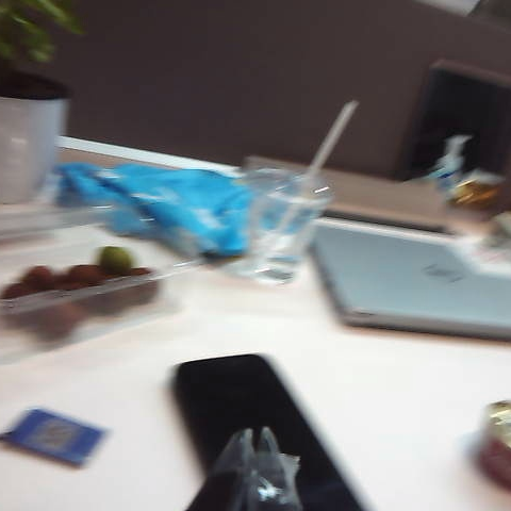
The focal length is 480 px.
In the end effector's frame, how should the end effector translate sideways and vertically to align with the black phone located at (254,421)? Left: 2.3 centimeters, down: 16.9 centimeters.
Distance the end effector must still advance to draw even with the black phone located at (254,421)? 16.1 centimeters.
